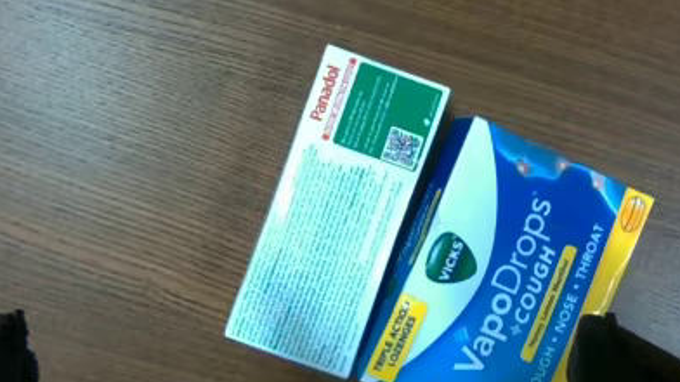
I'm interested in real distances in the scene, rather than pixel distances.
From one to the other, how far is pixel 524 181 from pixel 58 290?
0.639 feet

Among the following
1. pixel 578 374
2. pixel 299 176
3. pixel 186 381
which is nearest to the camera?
pixel 578 374

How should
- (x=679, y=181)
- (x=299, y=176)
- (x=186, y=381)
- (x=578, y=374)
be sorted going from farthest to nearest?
(x=679, y=181)
(x=186, y=381)
(x=299, y=176)
(x=578, y=374)

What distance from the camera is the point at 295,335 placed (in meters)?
0.220

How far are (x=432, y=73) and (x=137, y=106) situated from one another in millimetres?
128

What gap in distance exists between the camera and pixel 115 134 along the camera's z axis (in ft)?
0.757

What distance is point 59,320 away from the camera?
23.2cm

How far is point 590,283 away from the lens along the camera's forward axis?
229 mm

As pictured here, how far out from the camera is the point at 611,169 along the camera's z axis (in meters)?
0.258

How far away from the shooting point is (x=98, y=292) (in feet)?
0.765

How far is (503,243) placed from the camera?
22.3 centimetres

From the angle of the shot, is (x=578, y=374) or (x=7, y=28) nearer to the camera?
(x=578, y=374)

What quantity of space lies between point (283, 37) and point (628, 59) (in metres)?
0.155

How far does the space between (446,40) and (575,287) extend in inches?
4.46

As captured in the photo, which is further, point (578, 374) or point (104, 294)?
point (104, 294)

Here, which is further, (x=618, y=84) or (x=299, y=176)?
(x=618, y=84)

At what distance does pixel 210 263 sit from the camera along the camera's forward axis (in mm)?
238

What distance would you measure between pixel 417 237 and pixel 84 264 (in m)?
0.138

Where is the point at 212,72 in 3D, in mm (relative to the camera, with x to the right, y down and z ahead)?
(-54, -51, 234)

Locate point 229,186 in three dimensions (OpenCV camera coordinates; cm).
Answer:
(-4.7, -0.2, 23.8)

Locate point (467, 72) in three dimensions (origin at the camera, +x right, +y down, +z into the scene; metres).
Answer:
(0.056, -0.052, 0.248)

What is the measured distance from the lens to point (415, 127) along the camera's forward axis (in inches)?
8.63

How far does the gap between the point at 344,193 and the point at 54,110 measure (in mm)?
127
